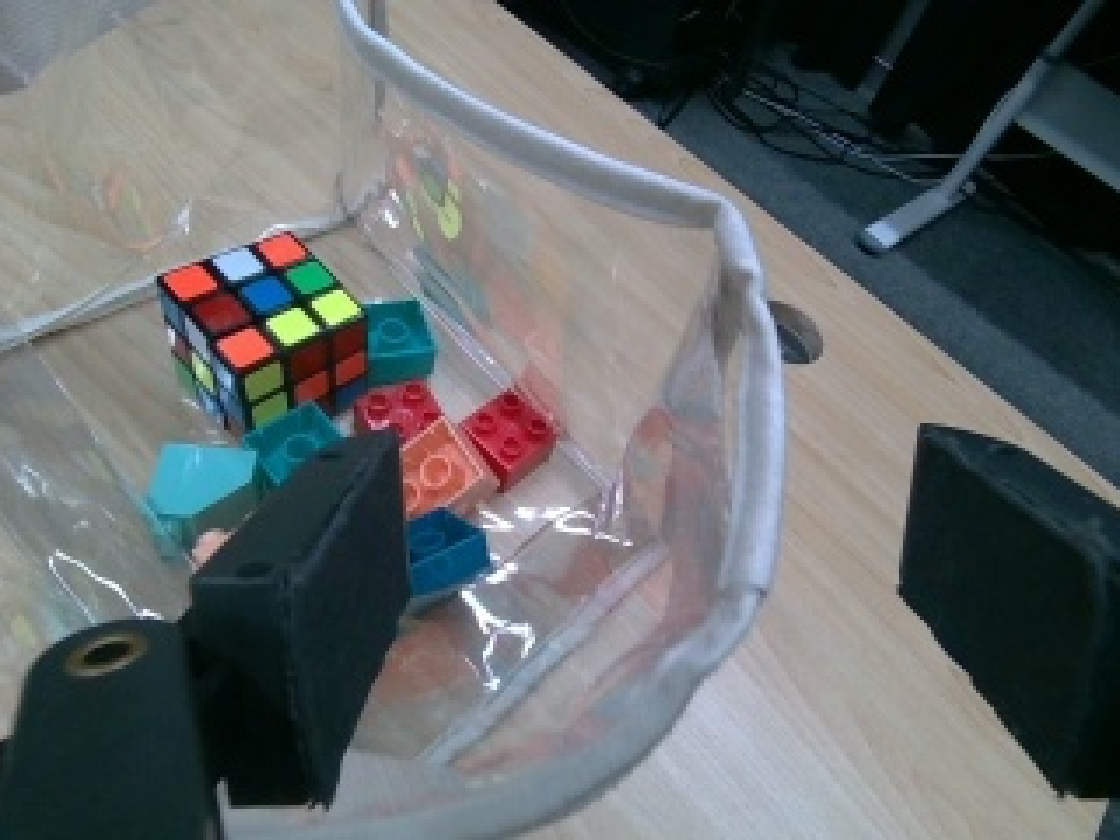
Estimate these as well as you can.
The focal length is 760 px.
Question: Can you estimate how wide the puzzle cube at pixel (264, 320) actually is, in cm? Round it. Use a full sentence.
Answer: The puzzle cube at pixel (264, 320) has a width of 8 cm.

